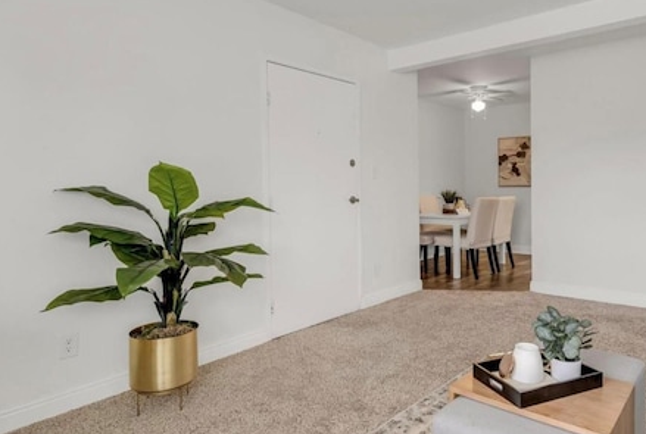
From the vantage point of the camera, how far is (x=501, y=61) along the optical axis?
432cm

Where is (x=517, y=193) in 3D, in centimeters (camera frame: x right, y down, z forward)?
(285, -34, 655)

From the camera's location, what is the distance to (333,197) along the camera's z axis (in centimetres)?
367

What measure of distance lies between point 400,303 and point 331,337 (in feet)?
3.31

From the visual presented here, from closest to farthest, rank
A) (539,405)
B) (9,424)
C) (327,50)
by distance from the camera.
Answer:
(539,405) < (9,424) < (327,50)

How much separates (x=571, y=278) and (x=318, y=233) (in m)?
2.34

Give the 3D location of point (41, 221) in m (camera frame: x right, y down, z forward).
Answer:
(-1.26, 0.02, 2.28)

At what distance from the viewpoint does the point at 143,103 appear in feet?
8.51

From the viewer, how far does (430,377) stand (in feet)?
8.01

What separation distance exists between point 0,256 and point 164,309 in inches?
27.6

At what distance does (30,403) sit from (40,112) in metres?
1.31

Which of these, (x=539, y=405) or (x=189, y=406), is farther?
(x=189, y=406)

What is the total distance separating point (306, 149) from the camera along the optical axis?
3.44 m

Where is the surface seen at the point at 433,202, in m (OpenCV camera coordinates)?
(1.46, -0.19, 6.00)

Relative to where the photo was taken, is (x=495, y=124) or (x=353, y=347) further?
(x=495, y=124)

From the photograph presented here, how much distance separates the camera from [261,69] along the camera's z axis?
313 cm

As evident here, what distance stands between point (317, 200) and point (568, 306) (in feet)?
7.32

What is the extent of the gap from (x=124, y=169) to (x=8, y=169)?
49 centimetres

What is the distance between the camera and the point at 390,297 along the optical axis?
13.7 feet

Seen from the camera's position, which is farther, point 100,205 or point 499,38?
point 499,38

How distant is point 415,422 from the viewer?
6.47ft

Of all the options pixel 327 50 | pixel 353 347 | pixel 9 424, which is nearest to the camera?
pixel 9 424

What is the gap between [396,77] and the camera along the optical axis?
4.23 m
